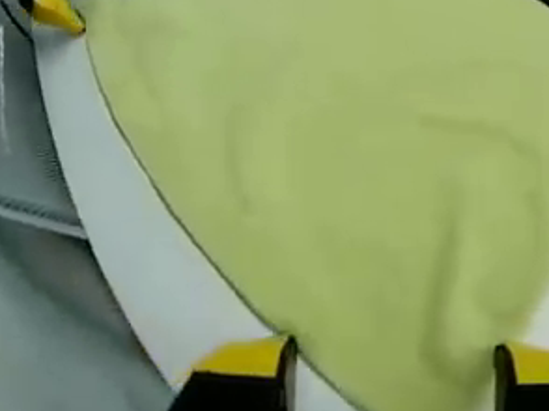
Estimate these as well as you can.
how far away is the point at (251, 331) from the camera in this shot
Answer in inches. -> 5.5 inches
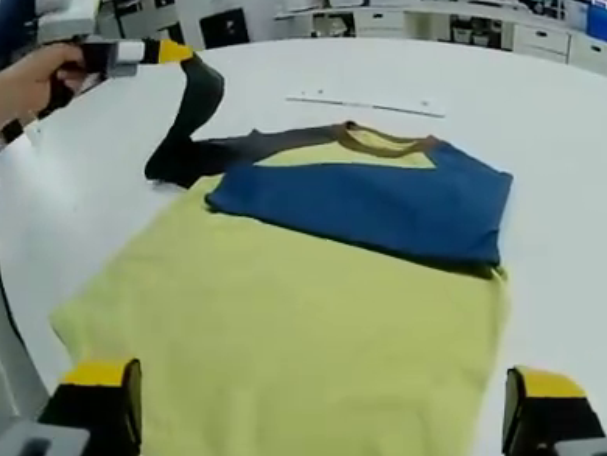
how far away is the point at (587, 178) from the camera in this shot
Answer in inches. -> 11.3 inches
